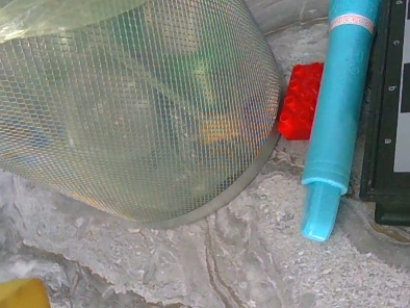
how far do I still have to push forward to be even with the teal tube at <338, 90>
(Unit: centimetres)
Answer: 21.4 centimetres.
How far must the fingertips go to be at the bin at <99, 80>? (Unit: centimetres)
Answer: 16.0 centimetres.
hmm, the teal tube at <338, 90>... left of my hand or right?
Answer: Right.
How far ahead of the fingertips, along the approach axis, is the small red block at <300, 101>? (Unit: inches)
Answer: 9.4 inches.
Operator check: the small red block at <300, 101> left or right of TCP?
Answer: Right.
